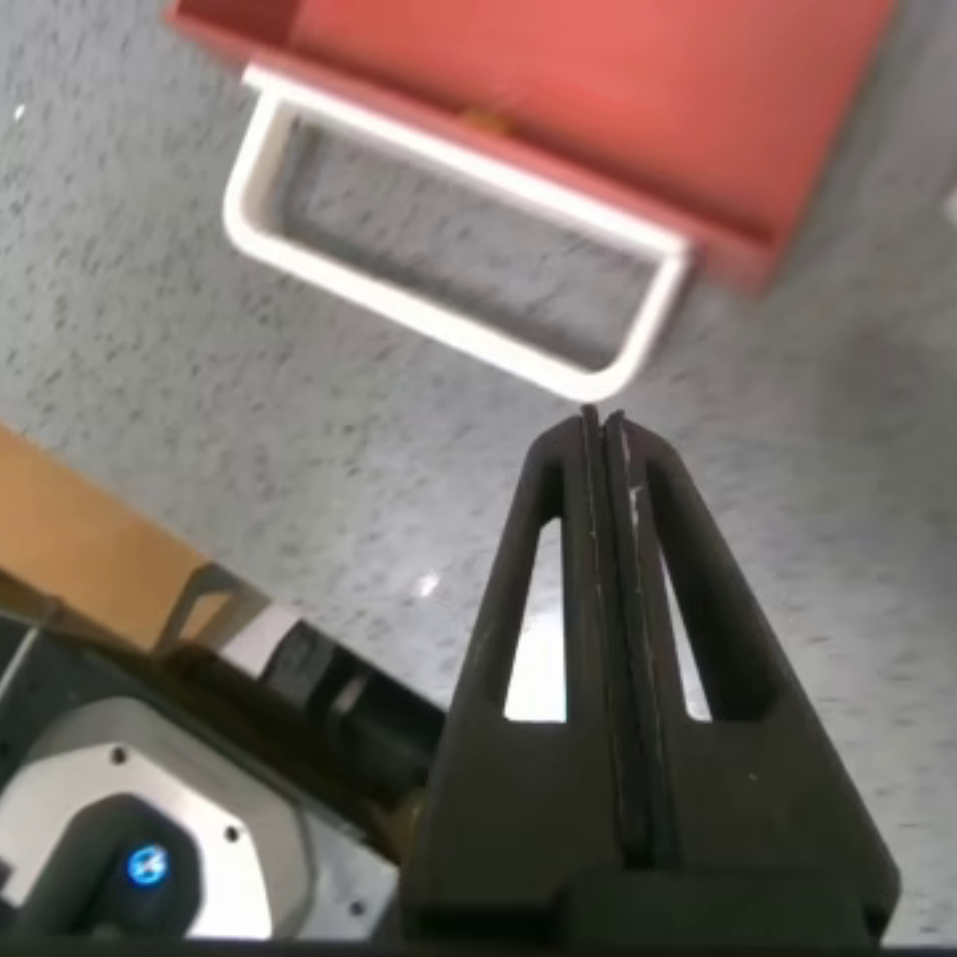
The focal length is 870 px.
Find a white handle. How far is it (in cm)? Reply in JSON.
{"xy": [291, 102], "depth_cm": 29.1}
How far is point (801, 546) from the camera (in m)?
0.289
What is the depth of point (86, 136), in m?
0.336
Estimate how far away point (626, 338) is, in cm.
29.9
